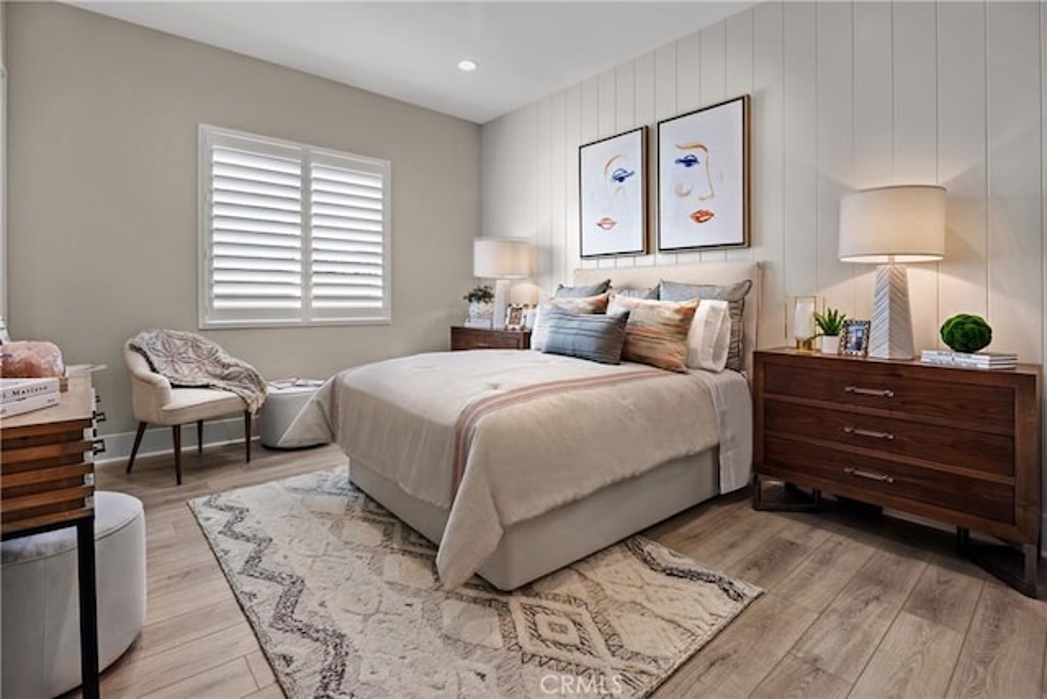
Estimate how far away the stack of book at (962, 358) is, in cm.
202.1
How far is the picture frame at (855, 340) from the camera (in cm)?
251.5
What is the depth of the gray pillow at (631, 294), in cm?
342.0
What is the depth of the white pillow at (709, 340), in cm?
283.6
